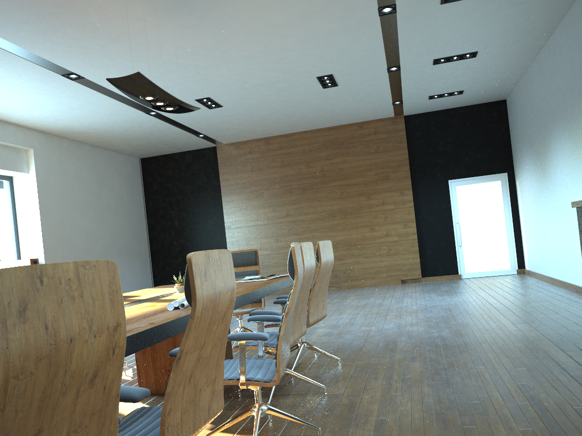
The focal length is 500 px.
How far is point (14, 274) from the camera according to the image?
1.01m

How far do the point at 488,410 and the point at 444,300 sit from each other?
16.7 feet

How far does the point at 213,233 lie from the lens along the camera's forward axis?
12268mm

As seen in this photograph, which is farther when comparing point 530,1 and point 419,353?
point 530,1

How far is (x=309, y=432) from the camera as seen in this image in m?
2.96

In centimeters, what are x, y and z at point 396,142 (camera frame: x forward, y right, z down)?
(1112, 233, -218)

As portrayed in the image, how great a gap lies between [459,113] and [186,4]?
24.3ft

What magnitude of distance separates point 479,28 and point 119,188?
27.3 feet

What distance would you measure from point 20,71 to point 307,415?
5859 mm

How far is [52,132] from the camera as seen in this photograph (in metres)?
9.48

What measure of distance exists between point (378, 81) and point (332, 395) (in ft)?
20.7

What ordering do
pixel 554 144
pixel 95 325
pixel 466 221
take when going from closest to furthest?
pixel 95 325, pixel 554 144, pixel 466 221

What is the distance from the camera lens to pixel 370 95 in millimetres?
9257

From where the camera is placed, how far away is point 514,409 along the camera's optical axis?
2978 mm

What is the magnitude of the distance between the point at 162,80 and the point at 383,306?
15.7ft

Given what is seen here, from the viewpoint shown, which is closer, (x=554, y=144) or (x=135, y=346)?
(x=135, y=346)

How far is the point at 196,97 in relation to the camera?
8.30m

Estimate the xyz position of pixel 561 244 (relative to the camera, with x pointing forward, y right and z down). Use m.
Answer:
(7.84, 4.21, 0.06)

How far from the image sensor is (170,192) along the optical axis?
12518 mm

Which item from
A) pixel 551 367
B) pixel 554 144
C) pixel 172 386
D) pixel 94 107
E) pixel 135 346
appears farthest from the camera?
pixel 94 107

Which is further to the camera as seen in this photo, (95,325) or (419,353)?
(419,353)

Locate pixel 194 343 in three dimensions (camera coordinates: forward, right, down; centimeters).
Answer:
(186, -36, 38)

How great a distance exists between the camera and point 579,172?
669 cm
